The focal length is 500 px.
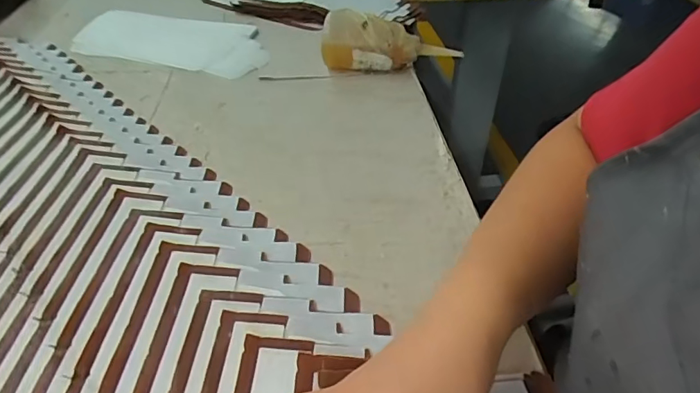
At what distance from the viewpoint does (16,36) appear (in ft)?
2.149

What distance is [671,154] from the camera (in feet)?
0.656

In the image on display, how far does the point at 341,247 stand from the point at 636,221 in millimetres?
213

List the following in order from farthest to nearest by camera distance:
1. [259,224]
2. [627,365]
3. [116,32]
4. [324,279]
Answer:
[116,32], [259,224], [324,279], [627,365]

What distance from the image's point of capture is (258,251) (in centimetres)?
36.7

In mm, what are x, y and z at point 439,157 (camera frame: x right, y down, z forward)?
(83, -36, 457)

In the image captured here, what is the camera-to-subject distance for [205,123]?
1.670 ft

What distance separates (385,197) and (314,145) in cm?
10.5

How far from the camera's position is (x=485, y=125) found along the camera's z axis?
1.440 m

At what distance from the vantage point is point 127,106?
0.537 meters

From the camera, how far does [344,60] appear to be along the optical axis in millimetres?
615

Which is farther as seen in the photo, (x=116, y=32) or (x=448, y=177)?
(x=116, y=32)

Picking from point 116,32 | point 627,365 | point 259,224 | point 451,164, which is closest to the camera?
point 627,365

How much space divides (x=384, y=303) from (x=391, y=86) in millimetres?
311

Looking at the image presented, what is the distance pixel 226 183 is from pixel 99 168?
0.112 meters

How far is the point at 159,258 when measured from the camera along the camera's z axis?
13.93 inches

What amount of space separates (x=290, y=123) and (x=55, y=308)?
26.6 centimetres

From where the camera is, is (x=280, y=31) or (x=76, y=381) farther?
(x=280, y=31)

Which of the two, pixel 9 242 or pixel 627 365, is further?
pixel 9 242

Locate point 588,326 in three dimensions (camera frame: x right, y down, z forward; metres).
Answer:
(0.098, 0.054, 0.205)

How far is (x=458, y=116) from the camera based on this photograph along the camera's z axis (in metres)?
1.364

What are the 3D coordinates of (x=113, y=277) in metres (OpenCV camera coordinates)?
(-0.160, 0.055, 0.340)

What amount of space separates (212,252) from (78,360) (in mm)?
105
